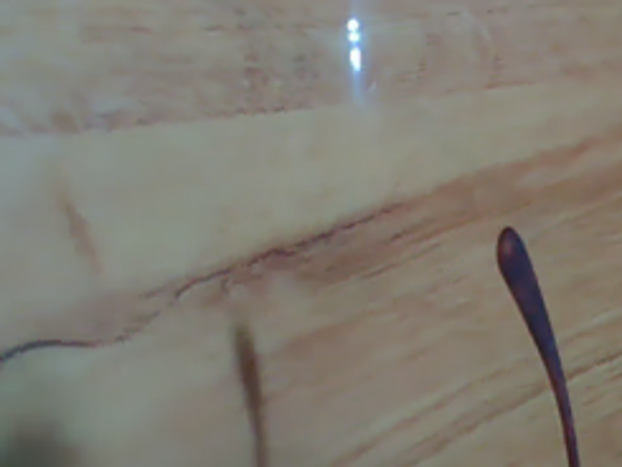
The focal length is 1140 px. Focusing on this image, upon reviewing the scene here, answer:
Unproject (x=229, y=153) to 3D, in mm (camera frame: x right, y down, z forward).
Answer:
(-23, -22, 322)

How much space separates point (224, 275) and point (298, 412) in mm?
46

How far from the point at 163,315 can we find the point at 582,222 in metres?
0.159

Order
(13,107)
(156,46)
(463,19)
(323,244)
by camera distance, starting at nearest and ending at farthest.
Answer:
(13,107), (156,46), (323,244), (463,19)

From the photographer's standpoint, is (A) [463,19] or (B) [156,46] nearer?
(B) [156,46]

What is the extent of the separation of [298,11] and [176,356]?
106 millimetres

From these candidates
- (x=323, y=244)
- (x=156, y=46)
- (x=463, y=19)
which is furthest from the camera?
(x=463, y=19)

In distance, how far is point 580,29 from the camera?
39.5 centimetres

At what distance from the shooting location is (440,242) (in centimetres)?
35.9

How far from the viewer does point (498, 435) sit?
369 mm

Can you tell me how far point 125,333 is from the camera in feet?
0.999

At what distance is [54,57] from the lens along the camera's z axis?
298mm

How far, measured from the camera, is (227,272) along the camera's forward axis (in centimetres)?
32.0

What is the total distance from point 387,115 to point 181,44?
6.9 centimetres

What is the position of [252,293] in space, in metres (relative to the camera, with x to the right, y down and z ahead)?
(-0.016, 0.017, 0.324)

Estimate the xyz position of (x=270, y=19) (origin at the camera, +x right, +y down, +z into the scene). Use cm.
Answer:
(-1.1, -6.1, 33.1)

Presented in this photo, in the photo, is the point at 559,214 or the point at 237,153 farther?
the point at 559,214

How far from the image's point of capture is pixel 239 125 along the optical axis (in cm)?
32.4

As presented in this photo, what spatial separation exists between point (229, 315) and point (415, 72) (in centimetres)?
9.9

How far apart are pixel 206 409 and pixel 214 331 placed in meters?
0.022

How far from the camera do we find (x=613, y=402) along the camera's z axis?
397 millimetres

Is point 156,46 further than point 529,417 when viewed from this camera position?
No

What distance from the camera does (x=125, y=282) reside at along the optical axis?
30.5 centimetres
